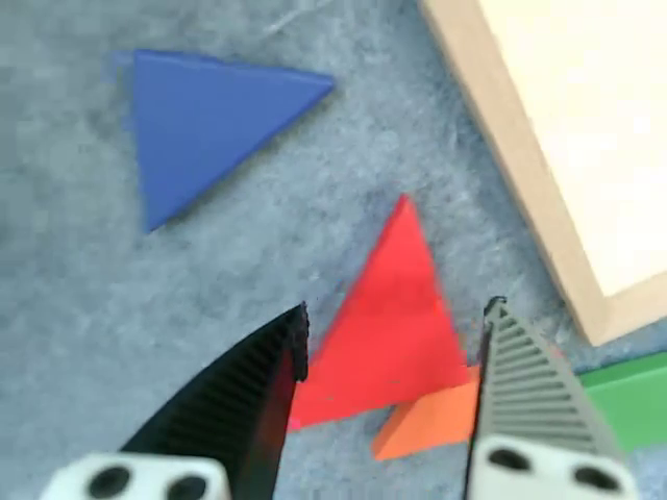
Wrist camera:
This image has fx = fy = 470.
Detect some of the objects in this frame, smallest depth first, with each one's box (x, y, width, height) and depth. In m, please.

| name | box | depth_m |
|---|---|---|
| blue triangle block | [132, 50, 203, 182] | 0.112 |
| wooden tray | [422, 0, 245, 345] | 0.120 |
| red triangle block | [290, 195, 177, 235] | 0.148 |
| green block | [579, 352, 88, 99] | 0.158 |
| orange block | [371, 367, 108, 93] | 0.164 |

